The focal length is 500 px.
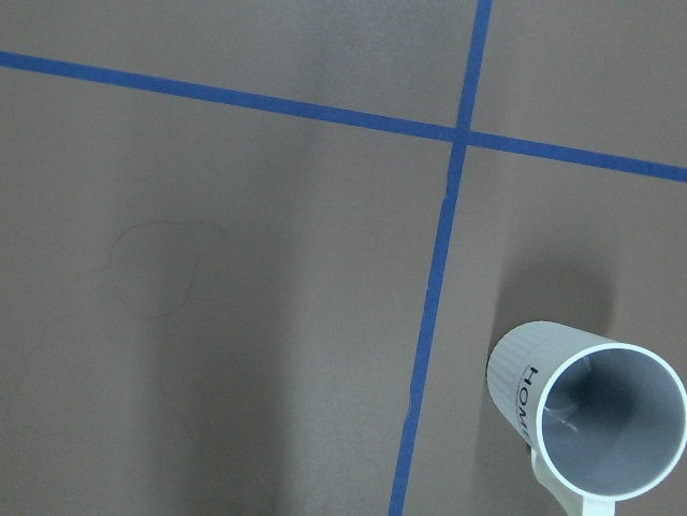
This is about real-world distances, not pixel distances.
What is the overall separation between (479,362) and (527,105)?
18.6 cm

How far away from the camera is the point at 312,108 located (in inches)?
13.66

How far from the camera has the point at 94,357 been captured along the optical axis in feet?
1.14

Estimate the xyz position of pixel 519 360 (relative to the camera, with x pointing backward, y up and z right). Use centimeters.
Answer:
(-30.8, -6.5, 10.8)

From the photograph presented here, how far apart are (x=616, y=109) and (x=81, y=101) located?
37.6cm

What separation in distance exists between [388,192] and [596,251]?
15.6cm

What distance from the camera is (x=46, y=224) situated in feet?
1.13

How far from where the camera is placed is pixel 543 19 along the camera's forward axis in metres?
0.35

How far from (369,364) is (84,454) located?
0.21 m

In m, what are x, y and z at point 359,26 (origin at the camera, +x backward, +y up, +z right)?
(-0.346, 0.160, 0.010)

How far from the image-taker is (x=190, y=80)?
1.127 feet

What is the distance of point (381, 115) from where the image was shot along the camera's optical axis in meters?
0.35

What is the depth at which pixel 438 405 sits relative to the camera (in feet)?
1.17

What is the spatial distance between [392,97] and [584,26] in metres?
0.15

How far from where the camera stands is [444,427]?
0.36 meters

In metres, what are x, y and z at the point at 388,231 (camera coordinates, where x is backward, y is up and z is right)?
(-0.352, 0.018, 0.031)

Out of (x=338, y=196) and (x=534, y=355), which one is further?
(x=338, y=196)

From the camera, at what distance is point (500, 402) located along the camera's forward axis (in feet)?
1.08

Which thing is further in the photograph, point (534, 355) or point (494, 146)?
point (494, 146)

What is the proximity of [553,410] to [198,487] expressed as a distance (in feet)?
0.85
